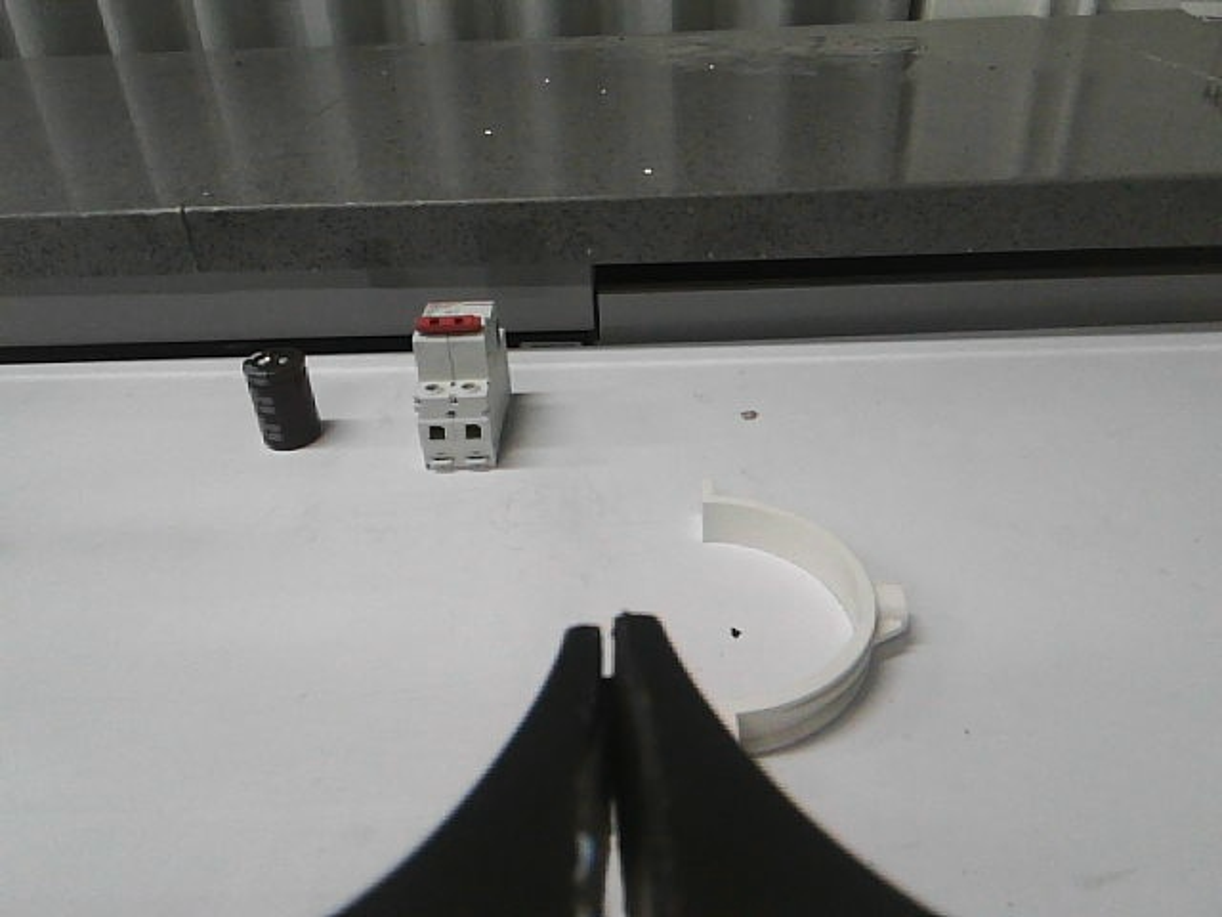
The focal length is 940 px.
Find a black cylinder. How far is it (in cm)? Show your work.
Position in the image: (277, 381)
Opposite edges: (269, 348), (294, 448)
Apparent size = sqrt((294 - 269)^2 + (448 - 348)^2) = 103 px
Actual size ≈ 5.3 cm
Depth = focal length * actual size / apparent size = 940 * 5.3 / 103 = 48.4 cm
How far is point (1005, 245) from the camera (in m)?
0.527
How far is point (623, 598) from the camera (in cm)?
38.4
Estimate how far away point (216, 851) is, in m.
0.293
